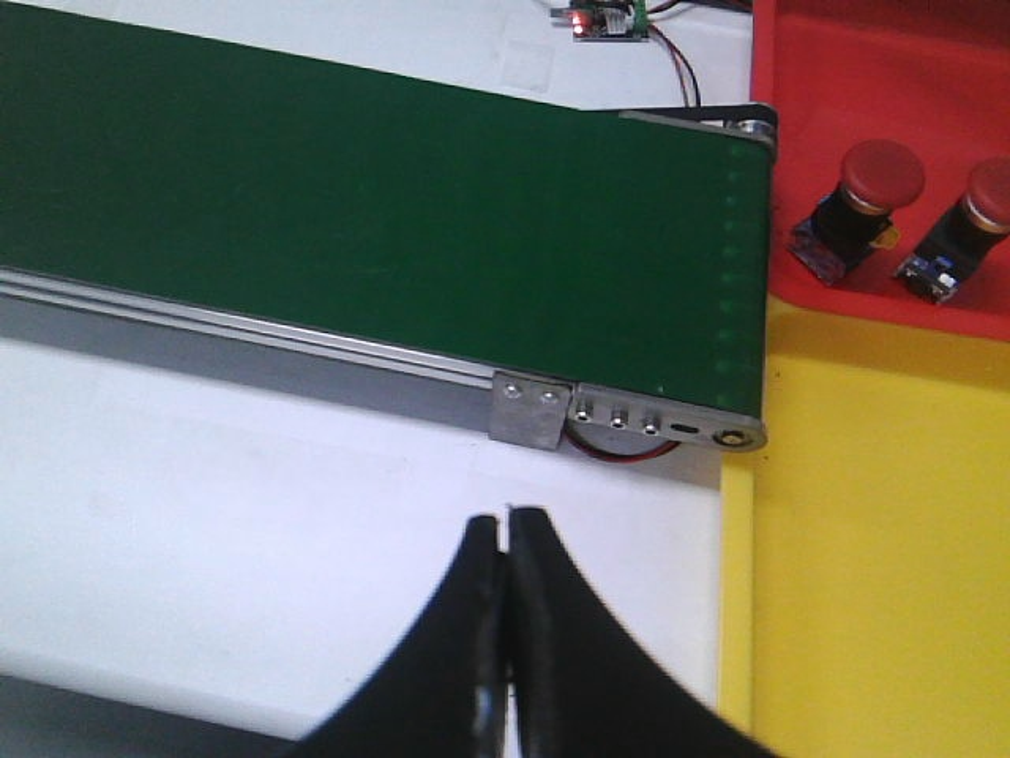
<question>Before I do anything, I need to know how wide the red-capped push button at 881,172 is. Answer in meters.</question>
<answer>Probably around 0.037m.</answer>
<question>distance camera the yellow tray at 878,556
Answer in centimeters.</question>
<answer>Around 36.0cm.</answer>
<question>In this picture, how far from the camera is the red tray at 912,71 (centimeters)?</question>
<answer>Close to 50.1cm.</answer>
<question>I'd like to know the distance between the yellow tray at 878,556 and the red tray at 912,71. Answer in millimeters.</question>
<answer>Straight line: 321mm.</answer>
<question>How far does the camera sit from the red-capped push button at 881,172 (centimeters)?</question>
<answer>Estimated at 36.2cm.</answer>
